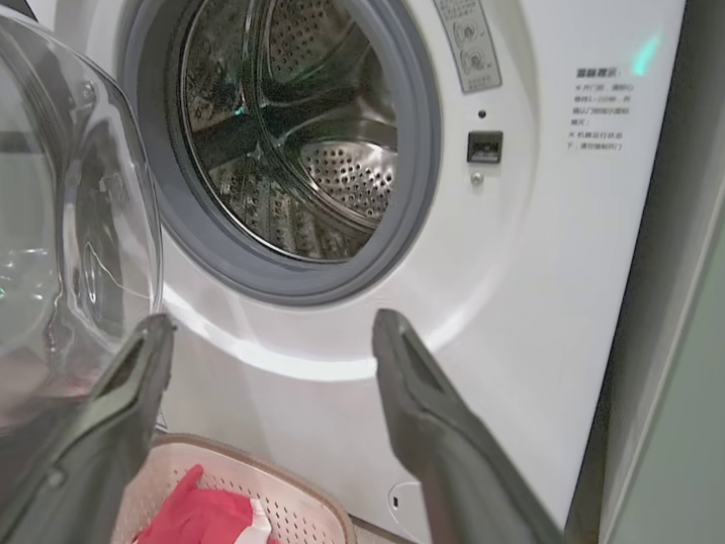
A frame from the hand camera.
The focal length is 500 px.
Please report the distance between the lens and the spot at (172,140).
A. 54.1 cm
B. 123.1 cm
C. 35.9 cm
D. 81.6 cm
A.
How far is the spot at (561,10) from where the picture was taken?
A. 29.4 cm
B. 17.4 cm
A.
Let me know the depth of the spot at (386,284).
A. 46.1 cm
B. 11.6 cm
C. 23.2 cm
A.
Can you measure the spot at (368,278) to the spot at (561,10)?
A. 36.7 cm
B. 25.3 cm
B.
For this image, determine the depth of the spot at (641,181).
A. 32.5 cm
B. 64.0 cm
A.
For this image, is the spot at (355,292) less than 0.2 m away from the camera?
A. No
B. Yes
A.
